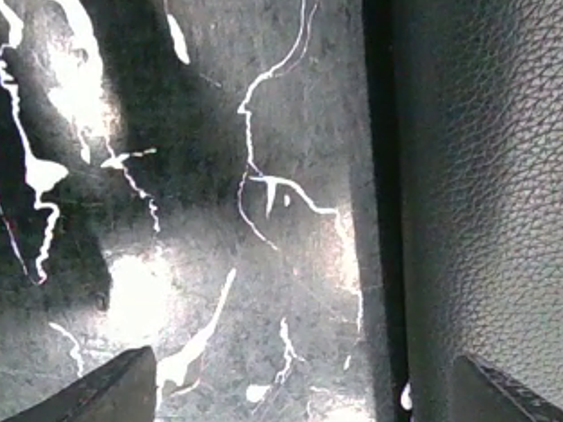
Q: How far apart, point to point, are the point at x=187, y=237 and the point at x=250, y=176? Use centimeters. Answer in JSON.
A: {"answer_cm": 2.1}
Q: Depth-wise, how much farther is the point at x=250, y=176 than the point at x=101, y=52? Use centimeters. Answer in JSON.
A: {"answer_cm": 2.2}
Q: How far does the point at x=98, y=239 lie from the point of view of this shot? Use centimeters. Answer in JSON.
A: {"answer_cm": 15.8}
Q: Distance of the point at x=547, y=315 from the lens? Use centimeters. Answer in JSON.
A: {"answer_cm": 17.9}
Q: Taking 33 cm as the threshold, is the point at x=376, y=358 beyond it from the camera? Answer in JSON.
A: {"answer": false}
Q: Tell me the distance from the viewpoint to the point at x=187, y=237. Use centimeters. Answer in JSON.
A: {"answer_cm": 16.7}
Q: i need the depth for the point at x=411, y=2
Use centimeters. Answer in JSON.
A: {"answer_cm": 15.8}
